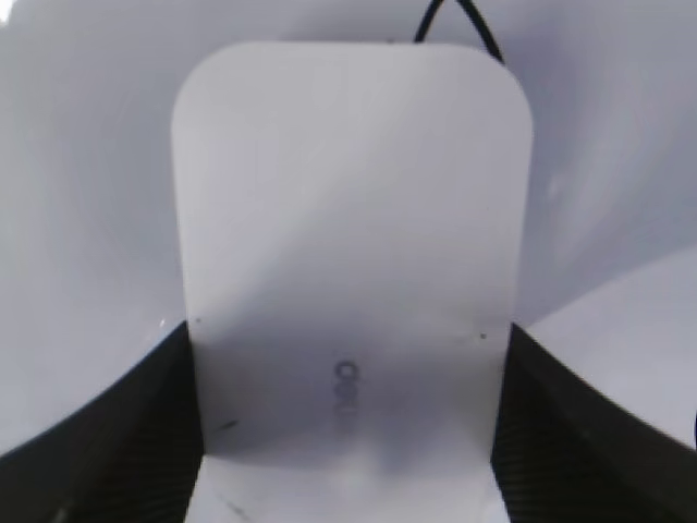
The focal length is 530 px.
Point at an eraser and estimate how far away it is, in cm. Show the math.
Pixel: (349, 251)
Edge pixels: (184, 282), (515, 282)
Apparent size = 515 - 184 = 331 px
True size: about 6.1 cm
Distance from the camera = focal length * true size / apparent size = 530 * 6.1 / 331 = 9.8 cm
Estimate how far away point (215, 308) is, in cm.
10.1
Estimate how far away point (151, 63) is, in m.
0.12
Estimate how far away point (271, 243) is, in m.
0.10
